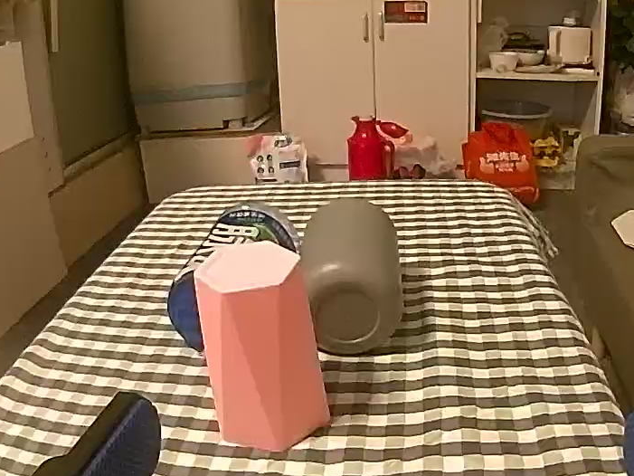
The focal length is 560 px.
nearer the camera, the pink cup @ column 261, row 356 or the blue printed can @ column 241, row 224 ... The pink cup
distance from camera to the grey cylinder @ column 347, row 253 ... 33.9 cm
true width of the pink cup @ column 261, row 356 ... 5.5 cm
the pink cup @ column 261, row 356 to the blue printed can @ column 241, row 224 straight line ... 14.7 cm
